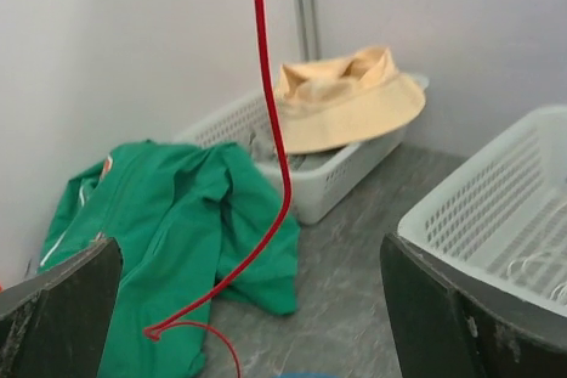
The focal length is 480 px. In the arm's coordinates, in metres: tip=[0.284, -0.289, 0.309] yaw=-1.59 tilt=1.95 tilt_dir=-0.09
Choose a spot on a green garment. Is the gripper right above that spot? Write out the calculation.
Green garment: at (185, 209)
Where the gripper would land: below the picture
Offset right in the picture: about -0.105 m
Offset up in the picture: about 0.321 m
Picture right, in the arm's axes = (cos(yaw), sin(yaw)) = (cos(-1.59), sin(-1.59)) = (-0.019, -1.000)
Picture up, in the arm's axes = (-sin(yaw), cos(yaw)) = (1.000, -0.019)
Move = offset right * picture right + offset up * picture up = -0.105 * (-0.019, -1.000) + 0.321 * (1.000, -0.019) = (0.323, 0.099) m
Goal = tip + move = (0.284, -0.289) + (0.323, 0.099) = (0.607, -0.190) m
Distance to move = sqrt(0.323^2 + 0.099^2) = 0.338 m
Lined up (within 0.02 m)? 0.338 >= 0.02, so no
